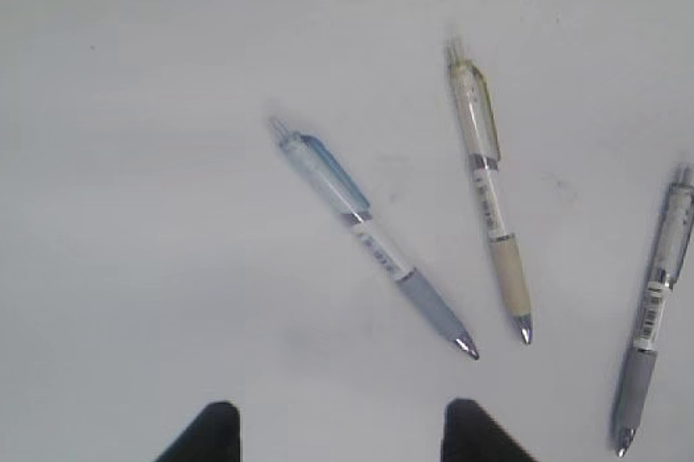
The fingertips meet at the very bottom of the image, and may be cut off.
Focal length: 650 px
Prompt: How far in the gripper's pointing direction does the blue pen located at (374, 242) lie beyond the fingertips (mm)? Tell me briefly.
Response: About 185 mm.

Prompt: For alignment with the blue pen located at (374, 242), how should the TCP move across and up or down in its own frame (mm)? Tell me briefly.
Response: It's 16 mm right and 20 mm down.

